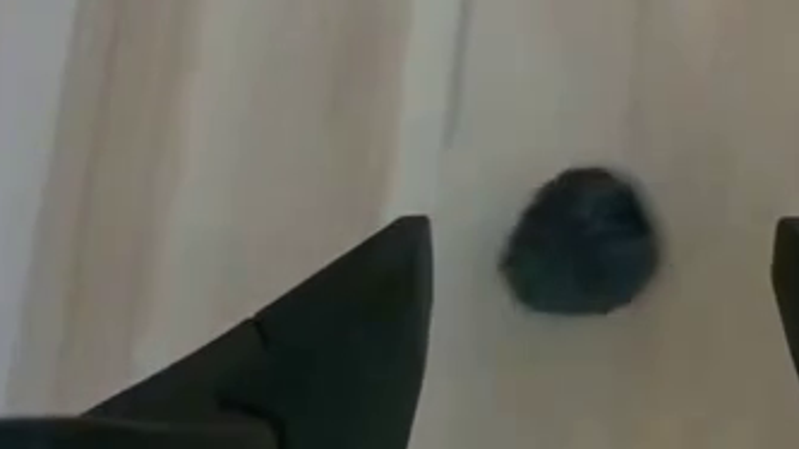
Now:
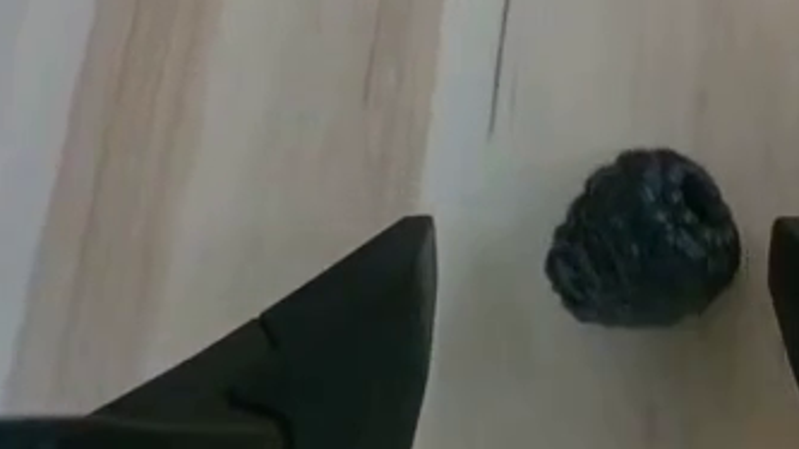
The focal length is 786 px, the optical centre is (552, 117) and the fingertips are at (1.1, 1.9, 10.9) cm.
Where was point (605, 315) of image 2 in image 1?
[551, 305]
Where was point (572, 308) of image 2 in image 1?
[522, 300]
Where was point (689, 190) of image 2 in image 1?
[621, 202]
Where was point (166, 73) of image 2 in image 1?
[148, 88]
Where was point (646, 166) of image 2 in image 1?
[584, 185]
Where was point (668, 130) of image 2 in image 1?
[603, 146]
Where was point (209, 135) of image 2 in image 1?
[192, 147]
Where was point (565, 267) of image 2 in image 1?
[517, 266]
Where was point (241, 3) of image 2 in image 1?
[216, 26]
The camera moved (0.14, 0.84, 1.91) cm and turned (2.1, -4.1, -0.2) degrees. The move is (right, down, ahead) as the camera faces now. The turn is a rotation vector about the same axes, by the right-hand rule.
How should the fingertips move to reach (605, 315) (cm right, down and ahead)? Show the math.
Match in image 1: (551, 305)
Lens distortion: small
With the camera's turn undone = (551, 305) rotated by (-2.1, 4.1, 0.2) degrees = (607, 336)
Shift in y = 336 − 315 = 21 px
Pixels from centre = 336 − 117 = 219 px
Depth = (focal length × move down − pixels from centre × move ahead) / shift = (786 × 0.84 − 219 × 1.91) / 21 = (660.24 − 418.29) / 21 = 241.95 / 21 = 11.5 cm
Right of the camera = (x − centre x) × depth / focal length = (605 − 552) × 11.5 / 786 = 0.8 cm
Down from the camera = (y − centre y) × depth / focal length = (315 − 117) × 11.5 / 786 = 2.9 cm
Offset = (right, down, depth) − fingertips = (0.8, 2.9, 11.5) − (1.1, 1.9, 10.9) = (-0.3, 1.0, 0.6) cm
Between the fingers? maybe
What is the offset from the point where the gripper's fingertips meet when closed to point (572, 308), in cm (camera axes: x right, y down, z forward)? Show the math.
Match in image 1: (522, 300)
Lens distortion: small
With the camera's turn undone = (522, 300) rotated by (-2.1, 4.1, 0.2) degrees = (578, 331)
Shift in y = 331 − 308 = 23 px
Pixels from centre = 331 − 117 = 214 px
Depth = (focal length × move down − pixels from centre × move ahead) / shift = (786 × 0.84 − 214 × 1.91) / 23 = (660.24 − 408.74) / 23 = 251.5 / 23 = 10.9 cm
Right of the camera = (x − centre x) × depth / focal length = (572 − 552) × 10.9 / 786 = 0.3 cm
Down from the camera = (y − centre y) × depth / focal length = (308 − 117) × 10.9 / 786 = 2.6 cm
Offset = (right, down, depth) − fingertips = (0.3, 2.6, 10.9) − (1.1, 1.9, 10.9) = (-0.8, 0.7, 0.0) cm
Between the fingers? yes
